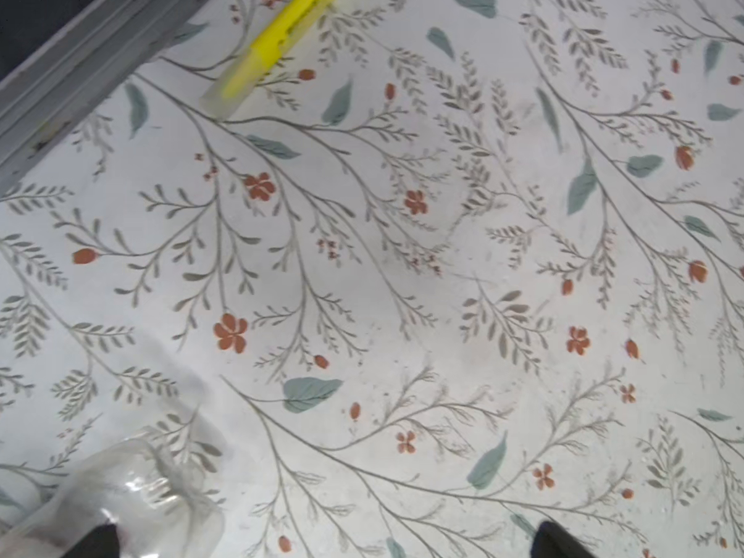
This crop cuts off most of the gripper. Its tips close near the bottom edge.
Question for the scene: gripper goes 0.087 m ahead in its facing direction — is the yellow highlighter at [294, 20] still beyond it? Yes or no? yes
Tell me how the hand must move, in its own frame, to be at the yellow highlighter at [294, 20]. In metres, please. Shift 0.014 m to the left, 0.117 m up and 0.205 m forward.
